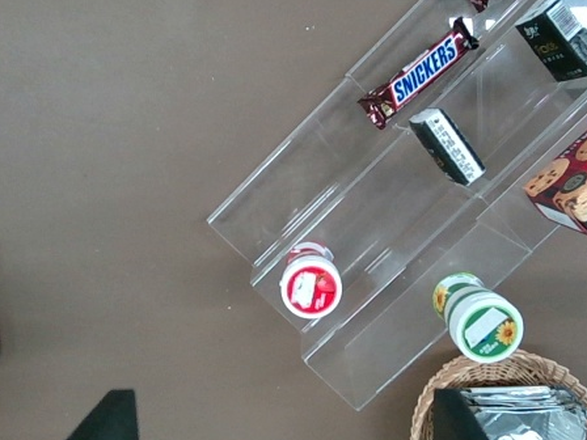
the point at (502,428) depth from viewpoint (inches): 23
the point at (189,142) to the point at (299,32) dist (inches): 7
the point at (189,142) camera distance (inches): 23
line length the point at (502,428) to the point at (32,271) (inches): 22
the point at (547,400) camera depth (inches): 22
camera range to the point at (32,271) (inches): 24
